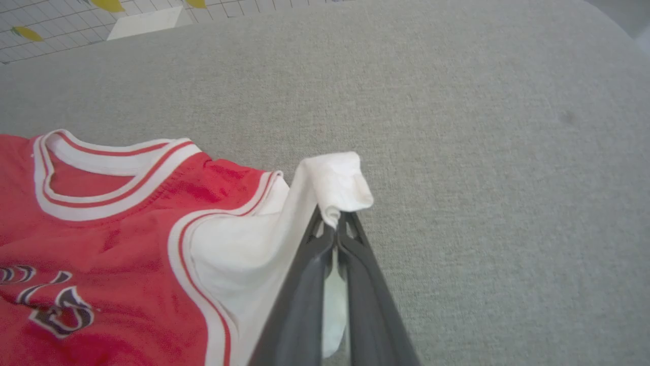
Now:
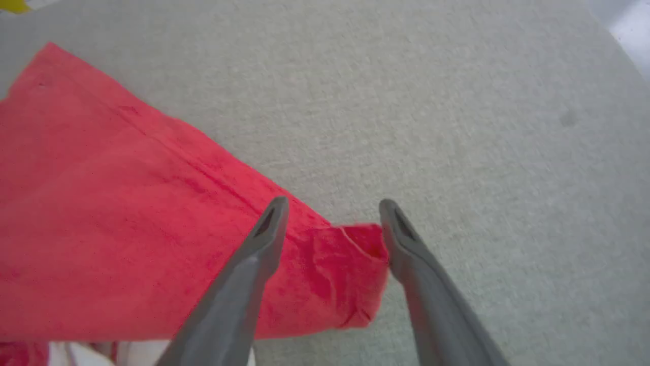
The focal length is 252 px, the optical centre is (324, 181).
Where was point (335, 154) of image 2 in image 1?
[462, 276]
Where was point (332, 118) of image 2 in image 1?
[461, 235]
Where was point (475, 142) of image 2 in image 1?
[601, 287]
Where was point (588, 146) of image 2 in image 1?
out of view
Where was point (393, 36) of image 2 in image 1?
[522, 152]
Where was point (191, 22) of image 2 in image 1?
[317, 95]
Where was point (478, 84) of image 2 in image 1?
[607, 223]
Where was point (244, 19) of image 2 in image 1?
[370, 104]
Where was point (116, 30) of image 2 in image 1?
[240, 86]
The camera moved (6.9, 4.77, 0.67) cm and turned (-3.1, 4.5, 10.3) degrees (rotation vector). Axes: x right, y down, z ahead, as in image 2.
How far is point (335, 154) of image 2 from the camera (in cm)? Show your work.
In image 1: (462, 276)
Lens distortion: small
Without the rotation = (462, 276) rotated by (3.1, -4.5, -10.3) degrees = (448, 235)
Disparity in x = 448 - 335 = 113 px
Pixels from centre = 448 - 324 = 124 px
Depth = (focal length · move right - pixels from centre · move ahead) / disparity = (252 · 6.9 - 124 · 0.67) / 113 = (1738.8 - 83.08) / 113 = 1655.72 / 113 = 14.7 cm
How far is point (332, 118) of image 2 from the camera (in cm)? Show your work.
In image 1: (461, 235)
Lens distortion: small
Without the rotation = (461, 235) rotated by (3.1, -4.5, -10.3) degrees = (441, 197)
Disparity in x = 441 - 332 = 109 px
Pixels from centre = 441 - 324 = 117 px
Depth = (focal length · move right - pixels from centre · move ahead) / disparity = (252 · 6.9 - 117 · 0.67) / 109 = (1738.8 - 78.39) / 109 = 1660.41 / 109 = 15.2 cm
